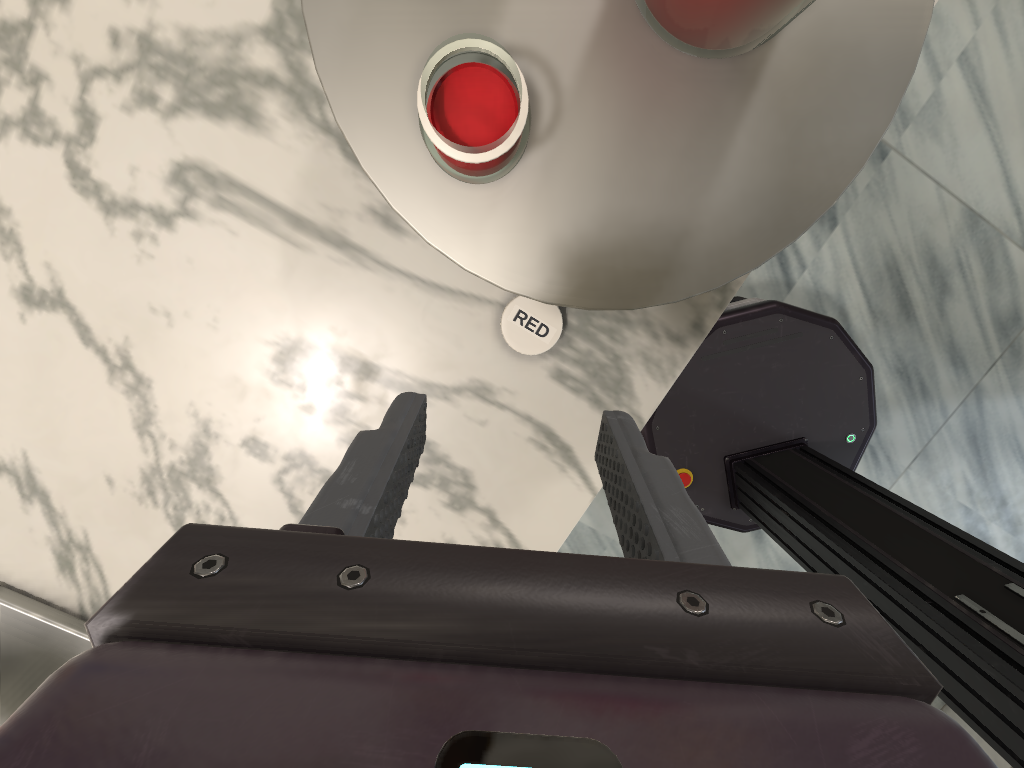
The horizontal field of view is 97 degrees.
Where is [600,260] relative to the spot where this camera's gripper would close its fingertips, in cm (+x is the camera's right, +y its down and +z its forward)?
(4.1, -7.4, 5.1)

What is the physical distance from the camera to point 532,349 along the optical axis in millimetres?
303

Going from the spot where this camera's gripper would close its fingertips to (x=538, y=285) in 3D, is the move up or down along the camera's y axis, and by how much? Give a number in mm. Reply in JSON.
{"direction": "up", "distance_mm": 62}

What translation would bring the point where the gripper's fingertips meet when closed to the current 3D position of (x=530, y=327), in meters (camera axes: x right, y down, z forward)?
(0.012, -0.052, 0.136)

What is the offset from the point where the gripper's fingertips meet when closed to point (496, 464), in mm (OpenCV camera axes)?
(-12, 44, 168)

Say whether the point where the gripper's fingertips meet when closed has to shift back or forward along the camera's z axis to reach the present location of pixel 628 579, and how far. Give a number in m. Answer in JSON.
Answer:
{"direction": "back", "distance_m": 0.092}

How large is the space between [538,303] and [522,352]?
0.111ft

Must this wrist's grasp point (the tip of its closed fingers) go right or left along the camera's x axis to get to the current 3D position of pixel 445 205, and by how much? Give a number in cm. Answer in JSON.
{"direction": "left", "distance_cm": 3.1}

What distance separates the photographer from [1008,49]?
1057 mm

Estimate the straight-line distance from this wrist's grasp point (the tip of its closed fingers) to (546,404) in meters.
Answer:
0.161

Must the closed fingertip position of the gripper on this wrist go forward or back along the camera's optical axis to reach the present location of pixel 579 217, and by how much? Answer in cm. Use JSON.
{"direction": "forward", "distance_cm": 4.6}

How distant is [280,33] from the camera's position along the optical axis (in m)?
0.265

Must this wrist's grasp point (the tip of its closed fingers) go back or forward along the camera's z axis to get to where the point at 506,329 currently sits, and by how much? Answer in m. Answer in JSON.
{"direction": "forward", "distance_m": 0.136}

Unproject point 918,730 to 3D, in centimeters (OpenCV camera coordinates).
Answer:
(4.7, 4.0, 5.3)

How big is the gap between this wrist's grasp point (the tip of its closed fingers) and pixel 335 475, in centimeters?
6.9

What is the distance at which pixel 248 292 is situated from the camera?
298 millimetres

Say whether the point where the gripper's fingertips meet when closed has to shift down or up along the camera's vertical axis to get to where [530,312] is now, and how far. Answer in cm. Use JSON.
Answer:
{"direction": "up", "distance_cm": 6.2}

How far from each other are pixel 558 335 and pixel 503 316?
3.9 cm

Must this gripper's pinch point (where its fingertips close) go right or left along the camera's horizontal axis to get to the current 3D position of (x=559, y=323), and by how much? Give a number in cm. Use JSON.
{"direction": "right", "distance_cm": 3.1}

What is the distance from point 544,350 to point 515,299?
0.039 metres
